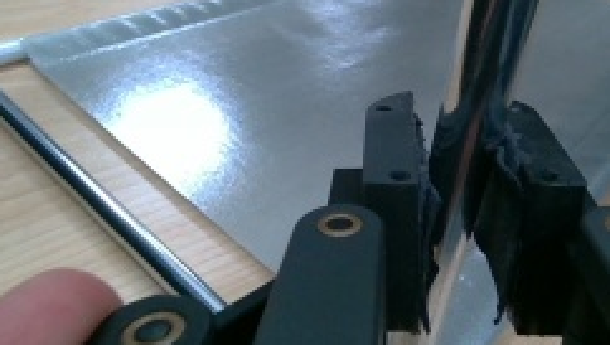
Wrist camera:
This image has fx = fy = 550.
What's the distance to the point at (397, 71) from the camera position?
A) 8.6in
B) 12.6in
B)
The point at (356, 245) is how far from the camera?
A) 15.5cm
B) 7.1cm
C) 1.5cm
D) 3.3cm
B)
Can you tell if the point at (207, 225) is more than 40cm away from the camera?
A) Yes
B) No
B)
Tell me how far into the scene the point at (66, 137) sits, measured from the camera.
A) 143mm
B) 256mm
B)
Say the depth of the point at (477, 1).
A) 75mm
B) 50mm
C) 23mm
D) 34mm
A)
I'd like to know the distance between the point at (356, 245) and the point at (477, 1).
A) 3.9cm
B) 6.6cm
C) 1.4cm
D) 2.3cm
A)
